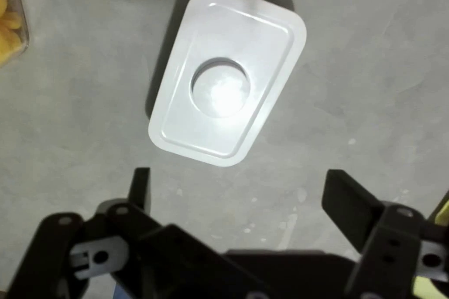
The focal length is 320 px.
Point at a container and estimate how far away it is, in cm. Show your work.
Pixel: (241, 38)
Edges: (169, 59), (277, 97)
Size in the image = √((277 − 169)² + (97 − 59)²) = 114 px
Physical size ≈ 11.7 cm
Distance = focal length × physical size / size in the image = 320 × 11.7 / 114 = 32.8 cm
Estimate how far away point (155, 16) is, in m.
0.296
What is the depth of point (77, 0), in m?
0.290
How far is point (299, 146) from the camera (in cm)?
36.6
